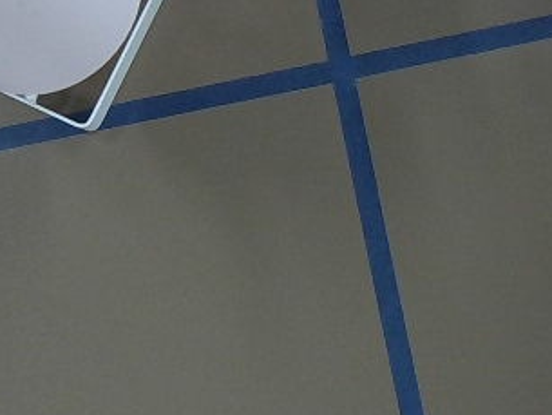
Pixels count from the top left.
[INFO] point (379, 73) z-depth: 14.4 inches
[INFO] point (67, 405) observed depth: 14.5 inches
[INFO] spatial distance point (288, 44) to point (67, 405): 7.2 inches
